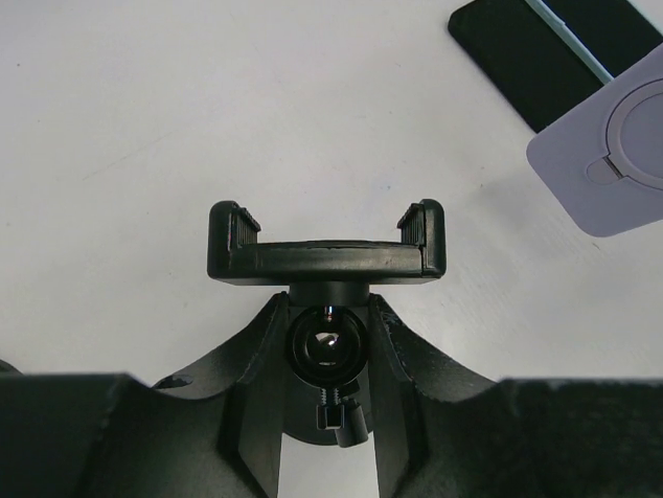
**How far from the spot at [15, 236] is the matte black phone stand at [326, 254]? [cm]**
approximately 32.3 cm

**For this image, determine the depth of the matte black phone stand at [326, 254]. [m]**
approximately 0.123 m

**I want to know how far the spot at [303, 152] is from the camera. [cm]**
approximately 34.9 cm

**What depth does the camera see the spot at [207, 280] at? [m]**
approximately 0.316 m

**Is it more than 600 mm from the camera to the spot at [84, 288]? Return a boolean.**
false

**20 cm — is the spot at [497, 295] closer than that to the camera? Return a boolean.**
false

